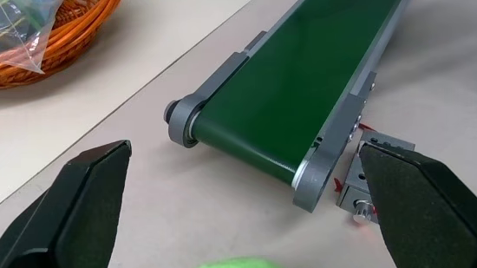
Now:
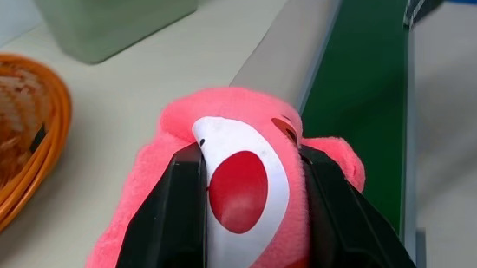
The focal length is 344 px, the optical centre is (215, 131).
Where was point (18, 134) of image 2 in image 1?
[82, 6]
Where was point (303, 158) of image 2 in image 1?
on the gripper
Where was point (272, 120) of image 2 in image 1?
moved
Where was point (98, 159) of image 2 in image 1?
[143, 30]
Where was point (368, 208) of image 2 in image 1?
on the gripper
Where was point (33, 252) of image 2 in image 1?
[89, 79]
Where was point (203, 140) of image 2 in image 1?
out of view
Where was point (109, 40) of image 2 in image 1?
out of view
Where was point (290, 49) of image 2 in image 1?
out of view
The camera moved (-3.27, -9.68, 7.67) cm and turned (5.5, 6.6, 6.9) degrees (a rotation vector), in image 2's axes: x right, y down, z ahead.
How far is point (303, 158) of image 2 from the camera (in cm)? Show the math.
In image 1: it moves with the camera, so can't triangulate
Depth: about 8.0 cm
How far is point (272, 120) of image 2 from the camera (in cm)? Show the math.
In image 1: it moved, so can't triangulate
Depth: about 8.3 cm
